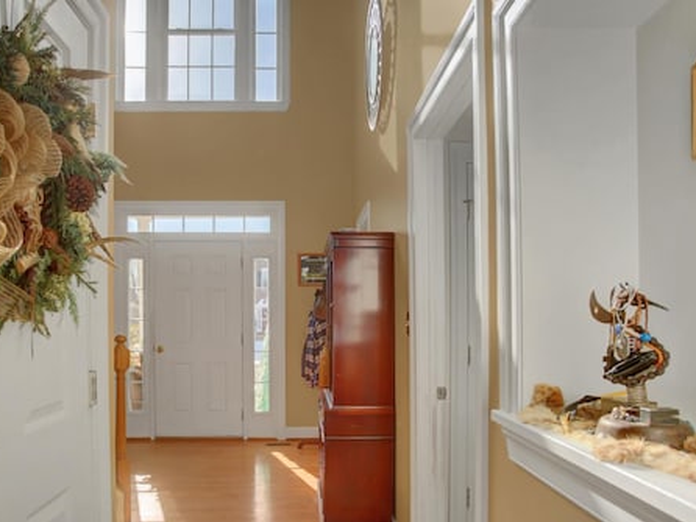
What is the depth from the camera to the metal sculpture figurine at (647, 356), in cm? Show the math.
Edge pixels: (627, 283), (637, 438)
True span across the view ≈ 29.0 cm
Span in pixels = √((637 - 627)² + (438 - 283)²) = 155 px
Focal length ≈ 590 px
Distance from the camera = focal length × true span / span in pixels = 590 × 29.0 / 155 = 110.4 cm
